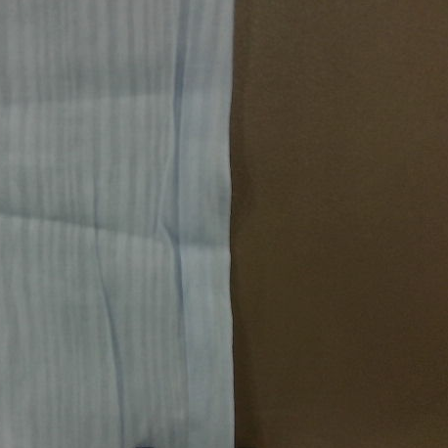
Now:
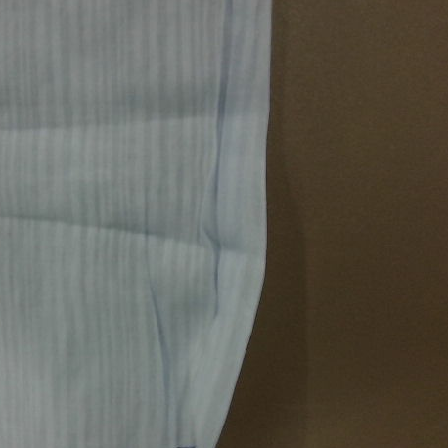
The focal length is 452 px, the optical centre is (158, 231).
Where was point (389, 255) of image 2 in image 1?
[366, 250]
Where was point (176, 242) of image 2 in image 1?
[130, 236]
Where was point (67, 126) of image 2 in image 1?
[5, 104]
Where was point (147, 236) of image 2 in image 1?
[97, 229]
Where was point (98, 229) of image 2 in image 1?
[41, 221]
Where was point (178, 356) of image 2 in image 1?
[133, 362]
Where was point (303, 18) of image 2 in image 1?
out of view
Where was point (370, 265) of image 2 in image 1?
[344, 261]
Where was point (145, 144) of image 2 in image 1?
[93, 124]
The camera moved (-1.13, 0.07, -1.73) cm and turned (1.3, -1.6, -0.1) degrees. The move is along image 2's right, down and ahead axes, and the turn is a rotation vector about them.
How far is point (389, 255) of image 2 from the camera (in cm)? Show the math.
Same point in image 1: (366, 250)
Lens distortion: small
Corrected for the turn = (366, 250) rotated by (-1.3, 1.6, 0.1) degrees = (382, 261)
Shift in x = 382 - 389 = -7 px, too small to triangulate
Depth ~ 16.0 cm
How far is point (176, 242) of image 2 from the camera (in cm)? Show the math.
Same point in image 1: (130, 236)
Lens distortion: small
Corrected for the turn = (130, 236) rotated by (-1.3, 1.6, 0.1) degrees = (143, 246)
Shift in x = 143 - 176 = -33 px
Pixels from centre = 143 - 158 = -15 px
Depth = (focal length * move right - pixels from centre * move ahead) / shift = (452 * (-1.13) - (-15) * (-1.73)) / (-33) = (-510.76 - 25.95) / (-33) = -536.71 / (-33) = 16.3 cm
